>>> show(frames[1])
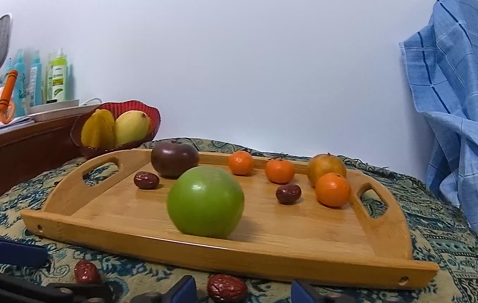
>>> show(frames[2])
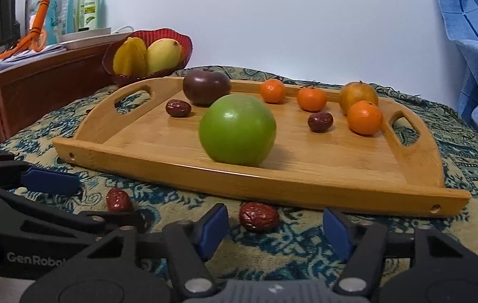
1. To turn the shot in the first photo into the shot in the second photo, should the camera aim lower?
yes
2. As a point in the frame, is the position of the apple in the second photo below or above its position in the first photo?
above
